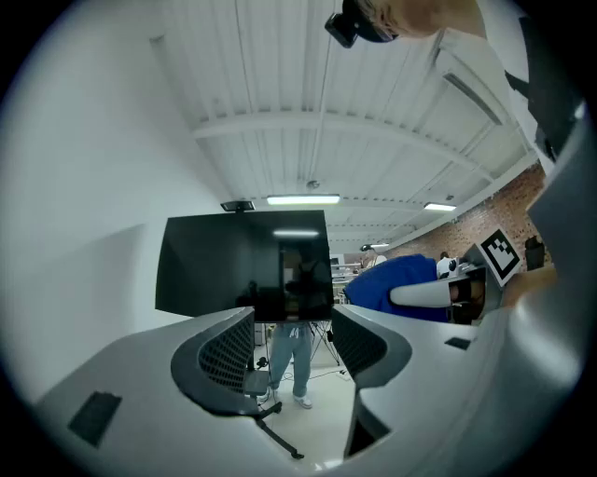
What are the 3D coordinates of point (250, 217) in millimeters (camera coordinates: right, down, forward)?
(-322, -132, 908)

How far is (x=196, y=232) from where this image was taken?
86.6cm

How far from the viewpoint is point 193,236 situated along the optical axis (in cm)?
85.8

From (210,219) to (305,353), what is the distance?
1402 millimetres

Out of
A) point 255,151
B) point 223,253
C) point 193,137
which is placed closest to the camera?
point 223,253

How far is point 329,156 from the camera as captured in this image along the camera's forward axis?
1932mm

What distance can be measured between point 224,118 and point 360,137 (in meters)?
1.728

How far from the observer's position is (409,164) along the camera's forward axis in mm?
1989

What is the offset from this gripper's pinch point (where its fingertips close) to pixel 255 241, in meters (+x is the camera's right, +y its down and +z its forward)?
(-0.281, -0.025, 0.750)

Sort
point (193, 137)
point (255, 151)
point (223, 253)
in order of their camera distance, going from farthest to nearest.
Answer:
point (255, 151), point (193, 137), point (223, 253)

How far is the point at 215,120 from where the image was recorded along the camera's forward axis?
119.4cm

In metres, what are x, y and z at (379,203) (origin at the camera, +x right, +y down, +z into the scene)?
(1.963, -0.827, 3.141)

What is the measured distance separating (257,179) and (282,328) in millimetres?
2210

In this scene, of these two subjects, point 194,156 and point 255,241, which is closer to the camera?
point 255,241

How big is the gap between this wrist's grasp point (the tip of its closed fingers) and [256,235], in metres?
0.813

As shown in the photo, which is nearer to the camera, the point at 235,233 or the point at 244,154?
the point at 235,233

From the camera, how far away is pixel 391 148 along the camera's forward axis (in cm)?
173.4

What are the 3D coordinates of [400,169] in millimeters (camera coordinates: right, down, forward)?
(1868, -1257, 2120)

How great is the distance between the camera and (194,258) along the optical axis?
81.3cm

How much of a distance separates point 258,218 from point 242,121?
1.275 metres

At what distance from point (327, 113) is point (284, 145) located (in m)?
0.687

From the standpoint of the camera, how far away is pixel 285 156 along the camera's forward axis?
74.24 inches

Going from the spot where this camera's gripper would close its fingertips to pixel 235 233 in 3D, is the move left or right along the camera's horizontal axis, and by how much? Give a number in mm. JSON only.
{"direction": "left", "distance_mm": 419}

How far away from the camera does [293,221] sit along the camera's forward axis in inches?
35.76

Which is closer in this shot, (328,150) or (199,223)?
(199,223)

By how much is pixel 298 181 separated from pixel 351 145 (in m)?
1.057
